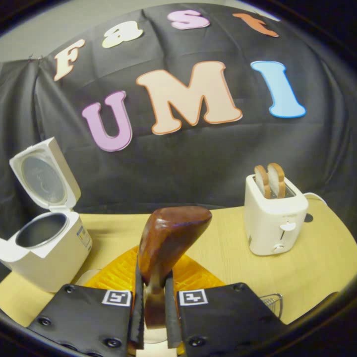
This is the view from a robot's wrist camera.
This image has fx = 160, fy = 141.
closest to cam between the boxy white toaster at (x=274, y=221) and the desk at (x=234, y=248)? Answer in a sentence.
Of the boxy white toaster at (x=274, y=221) and the desk at (x=234, y=248), the lower depth value goes to the boxy white toaster.
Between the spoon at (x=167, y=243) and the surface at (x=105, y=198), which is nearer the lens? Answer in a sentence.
Of the surface at (x=105, y=198) and the spoon at (x=167, y=243), the camera is closer to the spoon at (x=167, y=243).
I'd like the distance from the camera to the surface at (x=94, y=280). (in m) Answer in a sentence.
The surface at (x=94, y=280) has a depth from the camera of 0.070 metres.
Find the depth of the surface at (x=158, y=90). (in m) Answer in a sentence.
The surface at (x=158, y=90) lies at roughly 0.577 metres from the camera.
